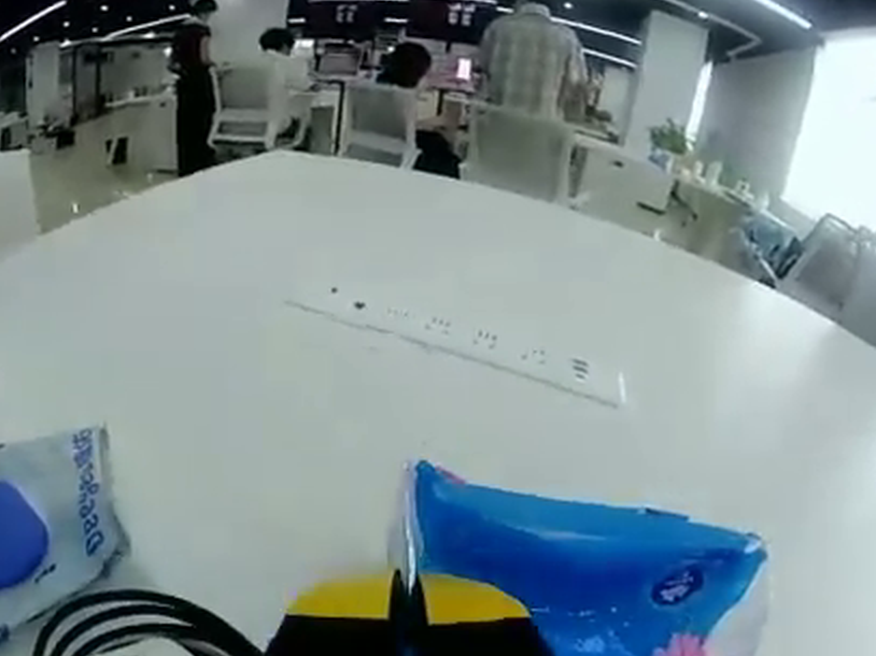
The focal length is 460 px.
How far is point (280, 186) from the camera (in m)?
0.700
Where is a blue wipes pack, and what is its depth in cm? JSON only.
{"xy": [646, 599], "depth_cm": 11.6}
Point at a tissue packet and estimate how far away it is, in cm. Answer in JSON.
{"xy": [59, 472], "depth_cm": 20.1}
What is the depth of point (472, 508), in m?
0.112
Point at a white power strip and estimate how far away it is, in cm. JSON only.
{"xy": [483, 343], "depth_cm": 37.6}
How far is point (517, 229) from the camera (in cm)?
65.1
